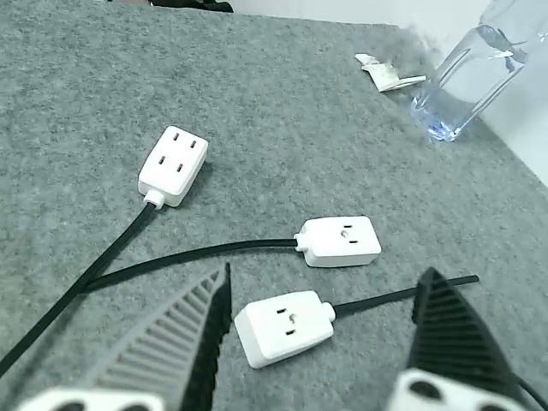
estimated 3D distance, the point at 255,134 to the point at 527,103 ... 31.6 centimetres
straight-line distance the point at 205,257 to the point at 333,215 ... 10.4 centimetres
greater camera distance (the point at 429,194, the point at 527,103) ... The point at 527,103
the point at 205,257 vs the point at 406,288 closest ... The point at 205,257
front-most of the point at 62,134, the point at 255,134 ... The point at 62,134
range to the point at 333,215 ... 28.6 centimetres
